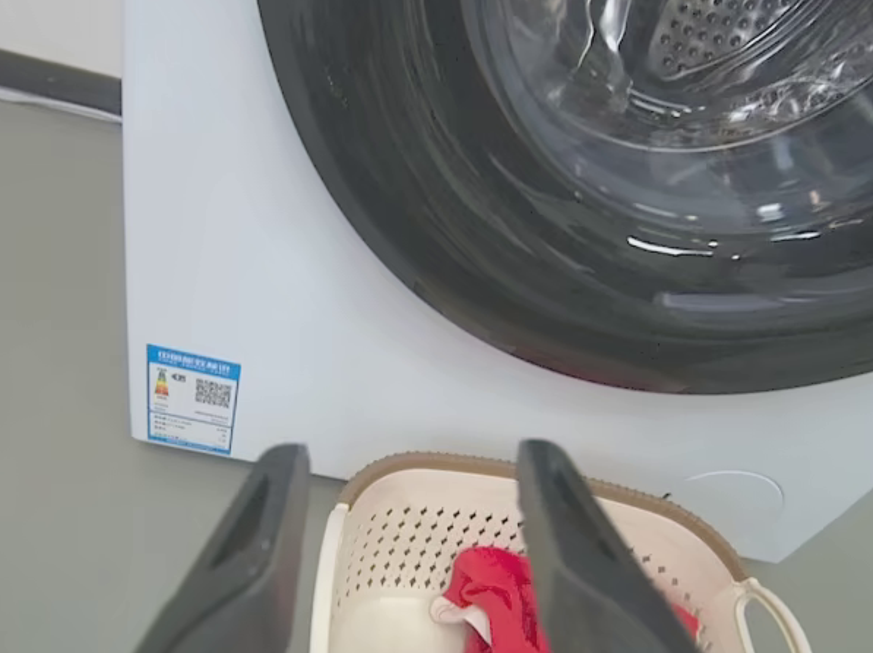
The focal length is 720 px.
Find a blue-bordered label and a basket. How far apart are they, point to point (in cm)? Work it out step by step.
Blue-bordered label: pixel (195, 383), depth ≈ 56.5 cm
Basket: pixel (429, 504), depth ≈ 53.3 cm
Gap across the image ≈ 20.5 cm
Depth gap = 56.5 - 53.3 = 3.2 cm
Straight-line distance = sqrt(gap across the image^2 + depth gap^2) = sqrt(20.5^2 + 3.2^2) = 20.7 cm
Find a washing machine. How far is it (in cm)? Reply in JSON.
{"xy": [655, 149], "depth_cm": 43.6}
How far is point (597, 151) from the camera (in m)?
0.429
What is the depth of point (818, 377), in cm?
47.3
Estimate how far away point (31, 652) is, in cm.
49.7
